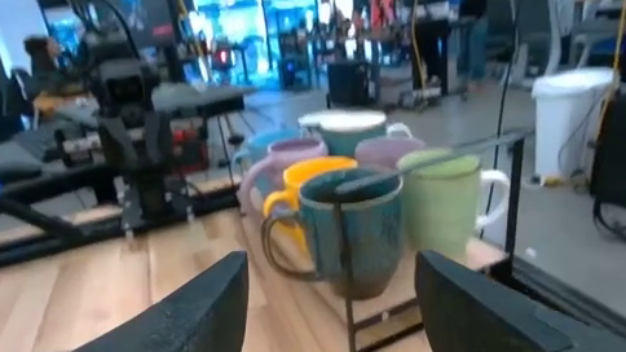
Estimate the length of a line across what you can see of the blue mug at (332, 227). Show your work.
Physical size ≈ 11.4 cm
Edges: (332, 172), (332, 284)
Size in the image = 284 - 172 = 112 px
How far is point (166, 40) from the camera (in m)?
1.091
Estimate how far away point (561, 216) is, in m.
2.188
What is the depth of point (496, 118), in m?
3.820
